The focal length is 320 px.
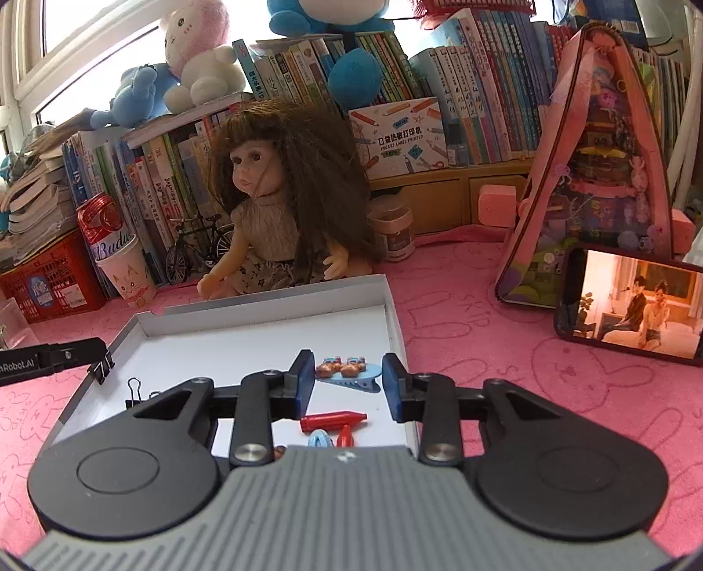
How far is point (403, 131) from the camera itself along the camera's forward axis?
0.387 meters

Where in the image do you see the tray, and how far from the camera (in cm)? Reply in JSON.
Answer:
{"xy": [264, 303], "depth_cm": 32.5}

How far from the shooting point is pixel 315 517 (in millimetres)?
38

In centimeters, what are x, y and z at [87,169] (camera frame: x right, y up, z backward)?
(-42.2, 17.9, -38.5)

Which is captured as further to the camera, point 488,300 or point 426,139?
point 426,139

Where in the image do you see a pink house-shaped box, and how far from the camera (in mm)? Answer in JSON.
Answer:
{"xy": [593, 189], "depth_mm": 204}

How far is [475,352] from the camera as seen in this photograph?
24.5cm

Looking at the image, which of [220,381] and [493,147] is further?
[493,147]

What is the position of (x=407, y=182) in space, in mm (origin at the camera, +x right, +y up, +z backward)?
(77, 125, -408)

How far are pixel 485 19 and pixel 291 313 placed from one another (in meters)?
0.473

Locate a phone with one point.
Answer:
(633, 308)

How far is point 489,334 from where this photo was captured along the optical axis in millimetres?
258

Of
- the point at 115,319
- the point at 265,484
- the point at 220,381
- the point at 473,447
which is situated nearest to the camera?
the point at 265,484

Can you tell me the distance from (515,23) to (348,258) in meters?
0.430

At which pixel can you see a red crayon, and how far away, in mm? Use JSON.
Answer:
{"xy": [334, 421], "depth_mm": 203}

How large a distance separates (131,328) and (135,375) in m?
0.068

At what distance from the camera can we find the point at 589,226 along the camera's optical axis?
220 mm

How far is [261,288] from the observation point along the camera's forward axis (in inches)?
15.90

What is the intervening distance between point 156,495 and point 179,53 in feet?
1.978

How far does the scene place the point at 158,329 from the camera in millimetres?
344

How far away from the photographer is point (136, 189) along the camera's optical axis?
0.437 m
